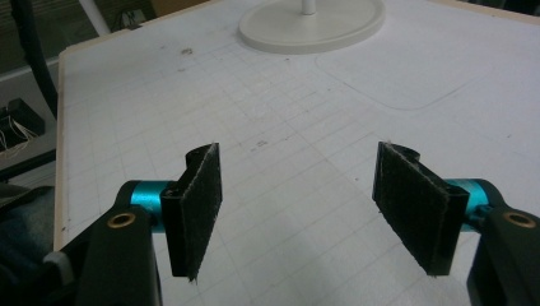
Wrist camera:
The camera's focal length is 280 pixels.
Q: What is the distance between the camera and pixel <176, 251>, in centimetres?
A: 7.2
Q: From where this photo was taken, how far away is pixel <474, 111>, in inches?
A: 8.8
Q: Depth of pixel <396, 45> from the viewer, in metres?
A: 0.318
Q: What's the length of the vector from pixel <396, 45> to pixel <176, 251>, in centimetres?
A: 33.5
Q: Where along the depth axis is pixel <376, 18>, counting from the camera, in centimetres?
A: 34.8
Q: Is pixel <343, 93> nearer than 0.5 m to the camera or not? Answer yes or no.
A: yes
